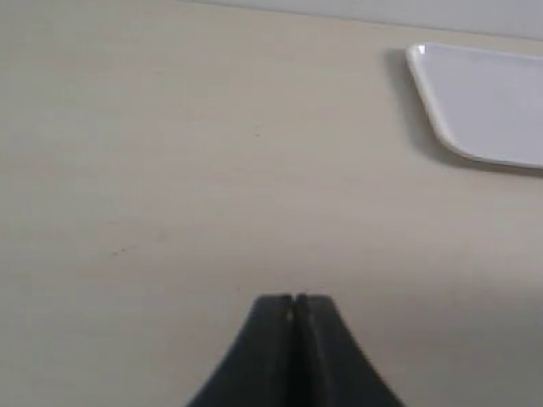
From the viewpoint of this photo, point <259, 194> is 44.3 cm away.
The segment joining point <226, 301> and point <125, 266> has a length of 6.0 cm.
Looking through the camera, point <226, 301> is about 36.8 cm away.
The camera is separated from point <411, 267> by 41.1 cm.
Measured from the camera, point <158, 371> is 32.8 cm away.
